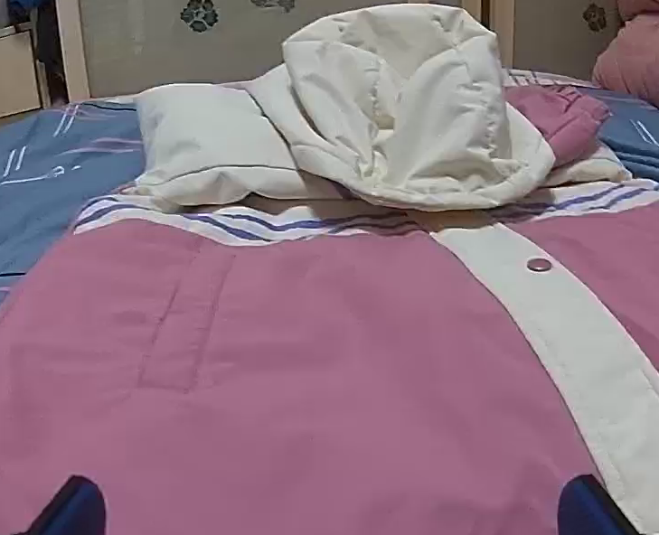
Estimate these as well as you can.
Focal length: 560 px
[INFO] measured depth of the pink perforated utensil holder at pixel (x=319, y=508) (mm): No pink perforated utensil holder in view
[INFO] the pink padded jacket at pixel (x=311, y=398) range from camera (mm): 202
[INFO] estimated depth of the surface at (x=437, y=434) (mm): 192
[INFO] 3D distance between the surface at (x=211, y=208) and the white snap placket at pixel (x=600, y=362) (mm): 298
[INFO] direct distance the surface at (x=438, y=246)–the surface at (x=410, y=408) (mm): 157
[INFO] camera-to-white hood at pixel (x=410, y=109) distance (mm): 408
